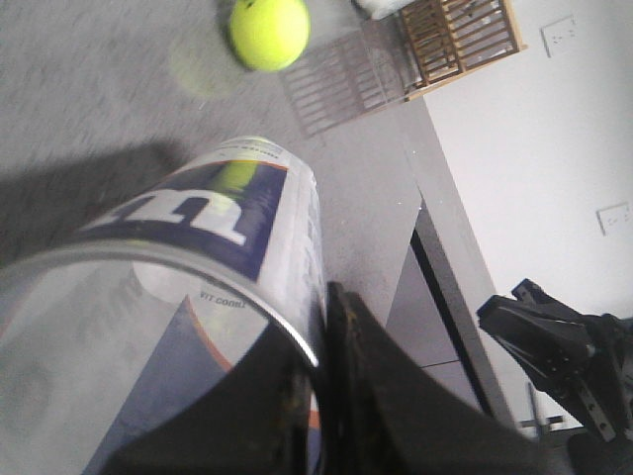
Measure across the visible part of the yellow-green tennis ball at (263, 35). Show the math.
True size ~ 6.5 cm
Edges: (230, 35), (308, 35)
Size in the image = 308 - 230 = 78 px
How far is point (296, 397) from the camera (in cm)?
7.2
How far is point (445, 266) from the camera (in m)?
0.979
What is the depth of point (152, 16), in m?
0.286
